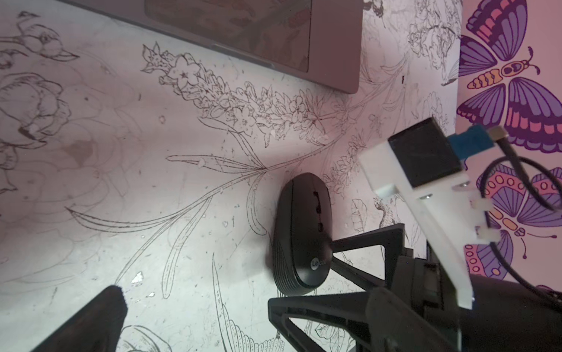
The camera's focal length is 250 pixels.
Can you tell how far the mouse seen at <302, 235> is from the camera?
8.1 in
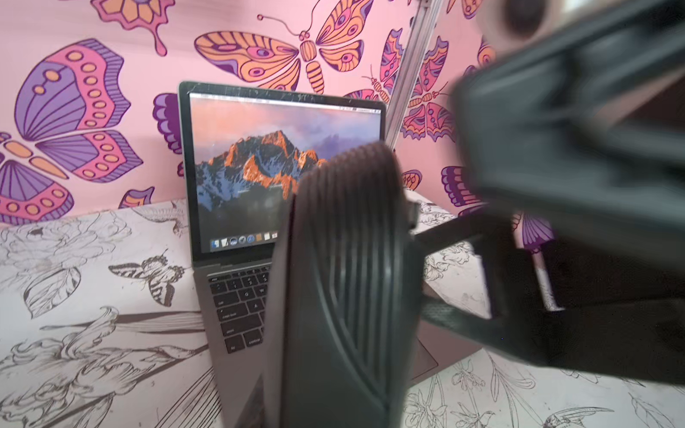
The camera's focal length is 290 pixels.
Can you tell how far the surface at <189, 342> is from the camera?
10.9 in
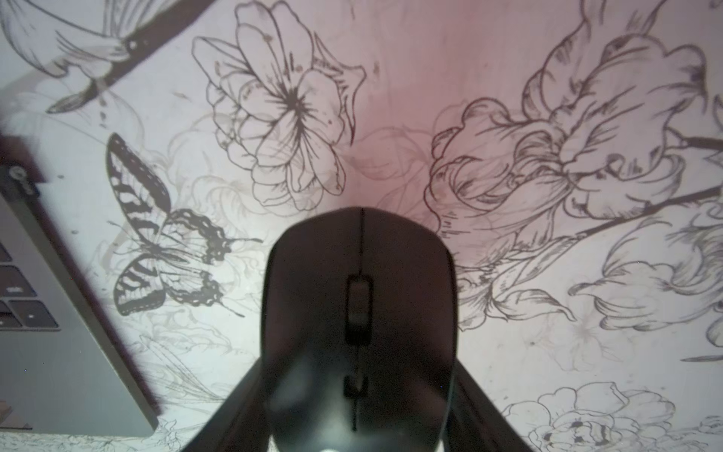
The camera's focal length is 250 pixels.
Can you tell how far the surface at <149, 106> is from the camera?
3.5 in
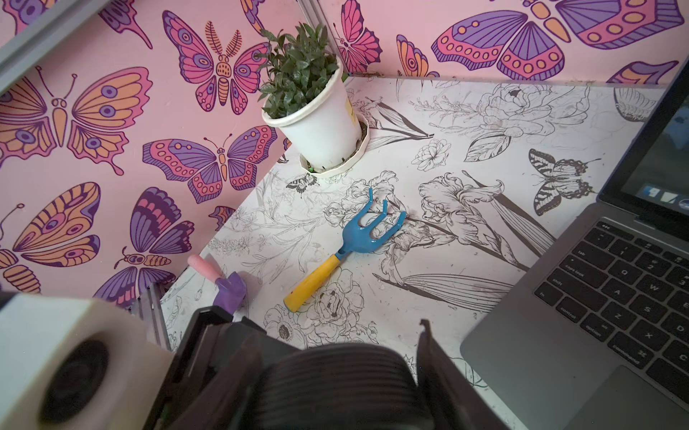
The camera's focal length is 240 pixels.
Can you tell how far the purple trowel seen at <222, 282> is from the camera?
18.3 in
